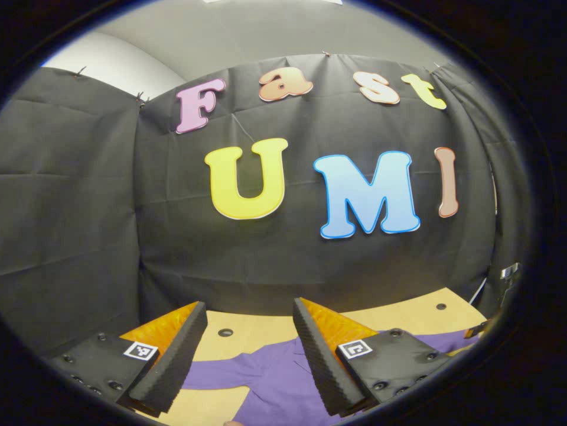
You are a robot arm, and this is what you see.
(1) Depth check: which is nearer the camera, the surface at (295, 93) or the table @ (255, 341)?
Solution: The table @ (255, 341)
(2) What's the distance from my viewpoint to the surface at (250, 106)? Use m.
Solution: 0.753 m
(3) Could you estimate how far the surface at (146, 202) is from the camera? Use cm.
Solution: 81.2 cm
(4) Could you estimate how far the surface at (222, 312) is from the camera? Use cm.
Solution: 70.1 cm
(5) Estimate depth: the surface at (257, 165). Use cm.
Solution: 73.5 cm
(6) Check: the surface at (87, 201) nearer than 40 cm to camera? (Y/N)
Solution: N
